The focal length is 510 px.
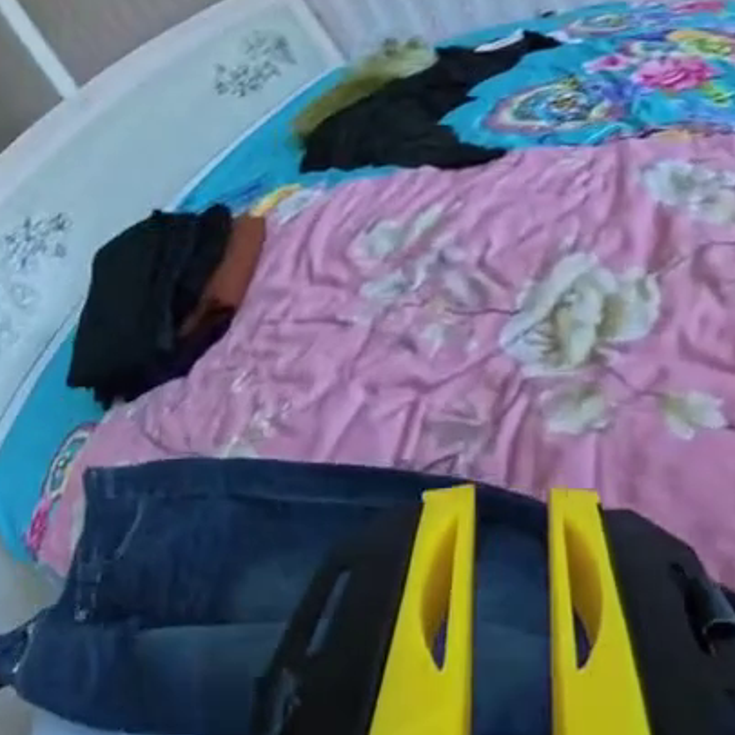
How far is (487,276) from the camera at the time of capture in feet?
2.218

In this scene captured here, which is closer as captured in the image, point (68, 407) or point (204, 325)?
point (204, 325)

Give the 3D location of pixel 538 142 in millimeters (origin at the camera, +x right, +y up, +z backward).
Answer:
(291, 434, -895)

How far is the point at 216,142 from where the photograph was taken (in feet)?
5.964

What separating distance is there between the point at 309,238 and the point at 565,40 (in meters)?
1.022

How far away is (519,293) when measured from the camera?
62.5 centimetres

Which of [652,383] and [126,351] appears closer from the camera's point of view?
[652,383]

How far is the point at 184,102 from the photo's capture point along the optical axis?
5.601 ft

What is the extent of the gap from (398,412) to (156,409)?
507mm

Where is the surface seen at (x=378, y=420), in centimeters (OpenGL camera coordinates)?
(1.2, -6.0, -59.2)

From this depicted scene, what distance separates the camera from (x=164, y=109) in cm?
165.5

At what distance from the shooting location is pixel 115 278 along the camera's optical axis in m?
0.942

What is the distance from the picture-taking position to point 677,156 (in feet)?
2.195

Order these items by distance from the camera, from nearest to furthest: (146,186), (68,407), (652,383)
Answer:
1. (652,383)
2. (68,407)
3. (146,186)

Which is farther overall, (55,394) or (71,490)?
(55,394)

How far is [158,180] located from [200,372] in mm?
1095

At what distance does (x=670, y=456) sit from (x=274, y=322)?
2.109 feet

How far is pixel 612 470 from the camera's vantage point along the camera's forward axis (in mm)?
390

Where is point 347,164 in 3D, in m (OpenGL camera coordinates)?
(-0.064, 0.486, -1.220)

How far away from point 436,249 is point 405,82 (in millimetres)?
897

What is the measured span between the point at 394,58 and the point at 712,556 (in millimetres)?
1618

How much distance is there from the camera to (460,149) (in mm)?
992

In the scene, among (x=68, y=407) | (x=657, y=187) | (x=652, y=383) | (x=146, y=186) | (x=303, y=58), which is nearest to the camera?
(x=652, y=383)
